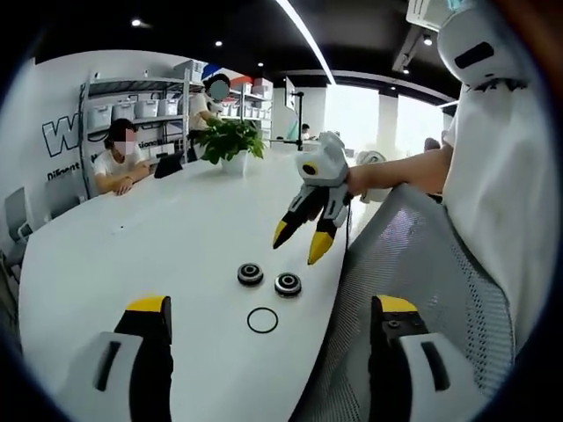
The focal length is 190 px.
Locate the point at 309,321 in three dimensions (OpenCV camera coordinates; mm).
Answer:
(45, 154, 230)

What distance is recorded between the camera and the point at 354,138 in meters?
4.981

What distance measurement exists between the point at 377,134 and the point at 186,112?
5168mm

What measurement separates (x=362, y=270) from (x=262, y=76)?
5530 mm

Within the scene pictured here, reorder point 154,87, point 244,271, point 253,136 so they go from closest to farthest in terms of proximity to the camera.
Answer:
point 244,271 < point 253,136 < point 154,87

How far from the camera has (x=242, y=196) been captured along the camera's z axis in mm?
660

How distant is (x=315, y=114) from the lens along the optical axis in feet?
17.020

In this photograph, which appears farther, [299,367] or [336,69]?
[336,69]

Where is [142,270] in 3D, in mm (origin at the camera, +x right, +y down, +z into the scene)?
(-269, 114, 288)

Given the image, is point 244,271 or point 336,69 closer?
point 244,271

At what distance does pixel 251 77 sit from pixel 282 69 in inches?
37.62

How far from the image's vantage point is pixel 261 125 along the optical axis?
4.341 meters

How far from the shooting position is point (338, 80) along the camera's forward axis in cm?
438.6

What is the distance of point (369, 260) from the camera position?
0.291 metres

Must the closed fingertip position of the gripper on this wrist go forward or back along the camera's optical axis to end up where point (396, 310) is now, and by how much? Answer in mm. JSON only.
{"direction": "back", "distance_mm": 39}

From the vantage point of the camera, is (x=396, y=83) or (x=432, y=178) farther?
(x=396, y=83)

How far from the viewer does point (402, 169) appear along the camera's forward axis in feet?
0.964

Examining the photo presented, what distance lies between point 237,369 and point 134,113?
251.3cm

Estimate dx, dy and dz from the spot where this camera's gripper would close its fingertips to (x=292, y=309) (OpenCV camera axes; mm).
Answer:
(19, 85, 134)

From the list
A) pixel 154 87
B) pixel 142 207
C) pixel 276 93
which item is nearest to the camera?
pixel 142 207

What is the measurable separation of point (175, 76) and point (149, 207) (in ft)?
8.958

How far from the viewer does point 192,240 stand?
398 mm

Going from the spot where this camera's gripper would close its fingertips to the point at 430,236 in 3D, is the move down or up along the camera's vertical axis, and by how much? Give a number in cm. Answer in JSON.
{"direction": "up", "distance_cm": 2.9}

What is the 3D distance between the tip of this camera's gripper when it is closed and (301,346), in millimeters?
140

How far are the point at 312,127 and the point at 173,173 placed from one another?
5.304 meters

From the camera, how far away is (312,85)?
4.859m

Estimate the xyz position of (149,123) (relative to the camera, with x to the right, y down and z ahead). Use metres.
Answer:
(-1.897, -1.342, 2.042)
